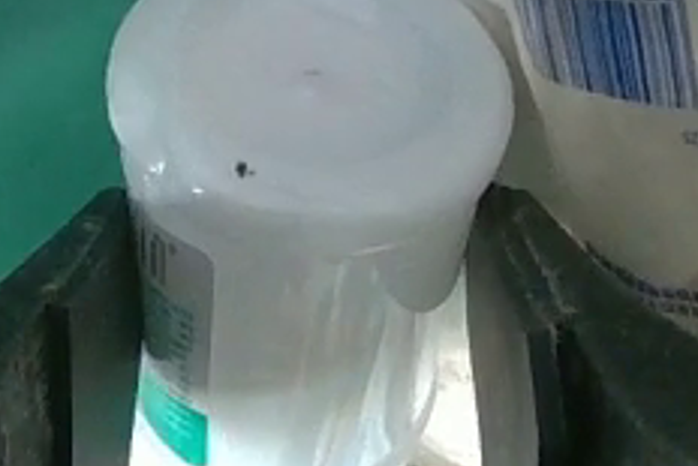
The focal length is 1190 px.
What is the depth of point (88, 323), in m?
0.112
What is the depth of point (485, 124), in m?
0.128
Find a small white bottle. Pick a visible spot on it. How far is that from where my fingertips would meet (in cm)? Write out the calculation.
Where the fingertips would meet: pixel (312, 211), depth ~ 14.9 cm
Small white bottle: pixel (311, 103), depth ~ 12.6 cm
Forward = object depth - fingertip depth = 12.6 - 14.9 = -2.3 cm
Right of the fingertips ~ 0.1 cm
Down from the fingertips ~ -1.4 cm
Total distance = sqrt(forward**2 + right**2 + down**2) = sqrt((-2.3)**2 + 0.1**2 + (-1.4)**2) = 2.7 cm
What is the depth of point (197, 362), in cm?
13.6
